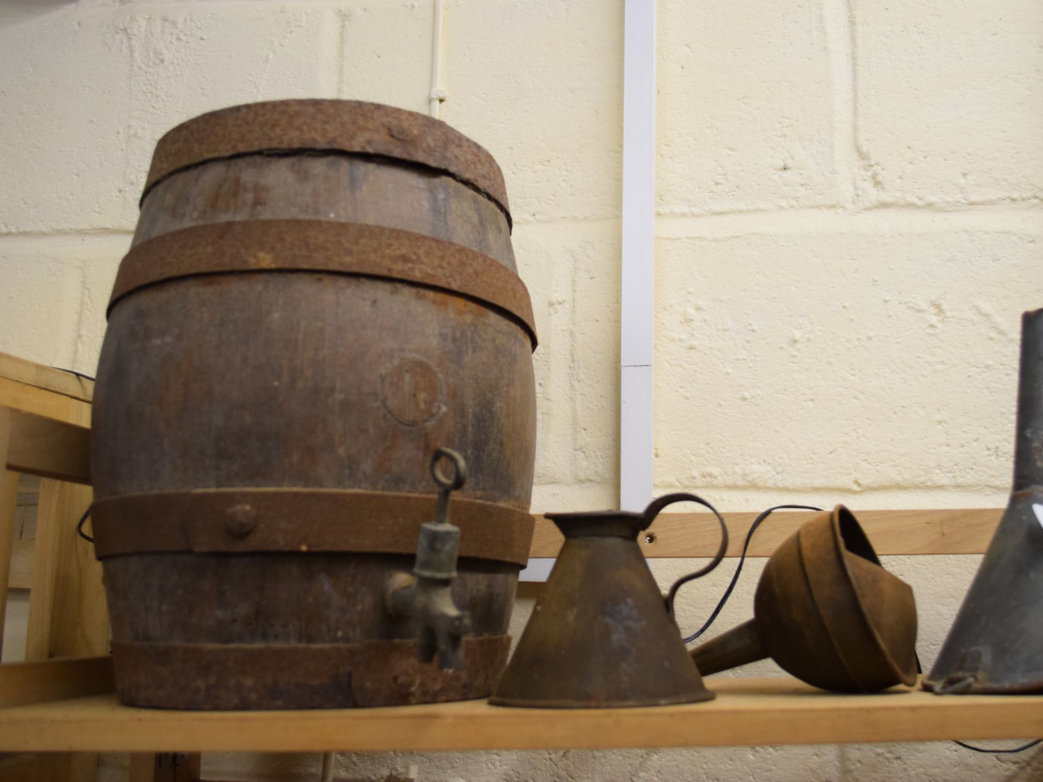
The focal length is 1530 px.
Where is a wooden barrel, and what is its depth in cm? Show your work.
Location: (308, 406)
Opposite edges: (271, 706), (346, 101)
Apparent span = sqrt((346 - 271)^2 + (706 - 101)^2) = 610 px
True span: about 38.7 cm
Depth = focal length * true span / apparent span = 1530 * 38.7 / 610 = 97.1 cm
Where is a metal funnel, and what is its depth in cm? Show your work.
Location: (825, 613)
Opposite edges: (692, 651), (915, 602)
Apparent span = sqrt((915 - 692)^2 + (651 - 602)^2) = 228 px
True span: about 15.0 cm
Depth = focal length * true span / apparent span = 1530 * 15.0 / 228 = 100.7 cm
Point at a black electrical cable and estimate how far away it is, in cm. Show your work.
Location: (742, 564)
Opposite edges: (686, 643), (783, 505)
Apparent span = sqrt((783 - 686)^2 + (643 - 505)^2) = 169 px
True span: about 13.4 cm
Depth = focal length * true span / apparent span = 1530 * 13.4 / 169 = 121.3 cm
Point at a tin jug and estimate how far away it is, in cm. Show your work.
Location: (606, 621)
Opposite edges: (569, 706), (665, 495)
Apparent span = sqrt((665 - 569)^2 + (706 - 495)^2) = 232 px
True span: about 14.8 cm
Depth = focal length * true span / apparent span = 1530 * 14.8 / 232 = 97.6 cm
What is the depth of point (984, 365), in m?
1.353
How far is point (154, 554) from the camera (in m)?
0.965
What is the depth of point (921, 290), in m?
1.375
